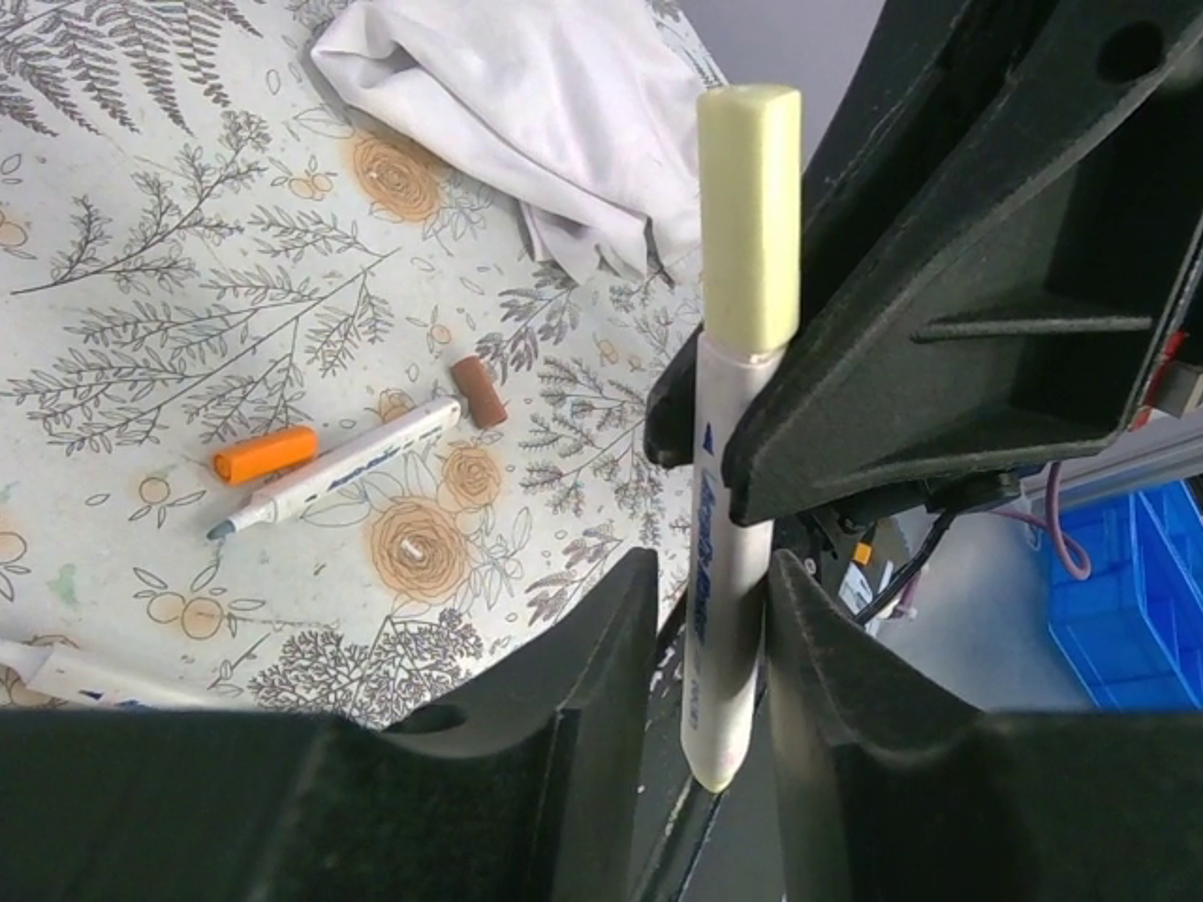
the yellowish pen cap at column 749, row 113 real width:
0.5 inches
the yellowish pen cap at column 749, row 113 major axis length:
1.2 inches
